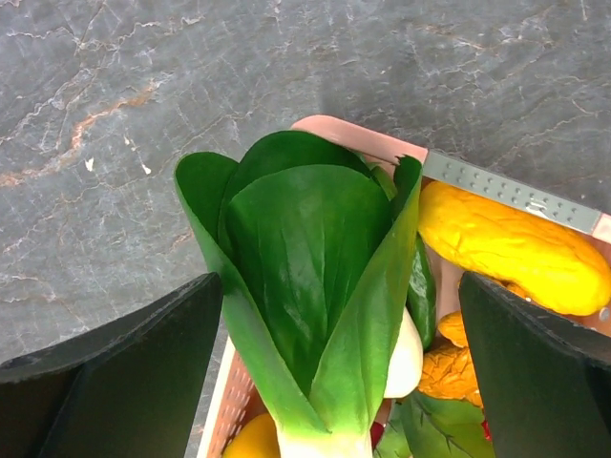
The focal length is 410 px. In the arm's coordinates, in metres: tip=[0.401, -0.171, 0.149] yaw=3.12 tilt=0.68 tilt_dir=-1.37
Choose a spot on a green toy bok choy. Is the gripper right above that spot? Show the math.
Green toy bok choy: at (306, 238)
Where the gripper would land: (340, 281)
Error right in the image ≈ -0.008 m
Error up in the image ≈ 0.019 m
Image right, in the arm's axes = (cos(yaw), sin(yaw)) = (cos(3.12), sin(3.12)) = (-1.000, 0.022)
Image up, in the arm's axes = (-sin(yaw), cos(yaw)) = (-0.022, -1.000)
Move = error right × image right + error up × image up = -0.008 × (-1.000, 0.022) + 0.019 × (-0.022, -1.000) = (0.008, -0.019) m
Target = tip + move = (0.401, -0.171) + (0.008, -0.019) = (0.409, -0.190) m
Length of the move = √(0.008² + (-0.019)²) = 0.021 m
Lined up (within 0.02 m)? 0.021 ≥ 0.02, so no
